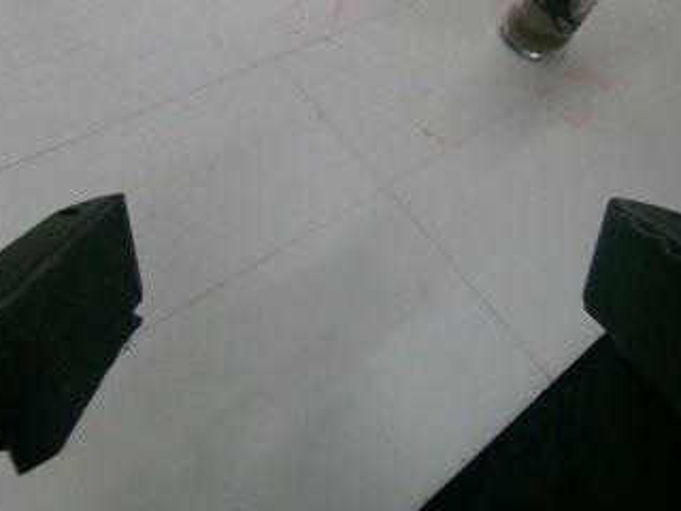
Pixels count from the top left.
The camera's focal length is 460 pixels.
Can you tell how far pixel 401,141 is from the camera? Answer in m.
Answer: 0.226 m
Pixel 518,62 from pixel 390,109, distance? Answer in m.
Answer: 0.090 m
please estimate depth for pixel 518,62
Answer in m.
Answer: 0.264 m
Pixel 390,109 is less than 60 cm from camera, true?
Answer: yes
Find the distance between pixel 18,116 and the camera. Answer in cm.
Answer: 19.8 cm
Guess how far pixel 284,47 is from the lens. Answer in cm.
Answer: 24.1 cm
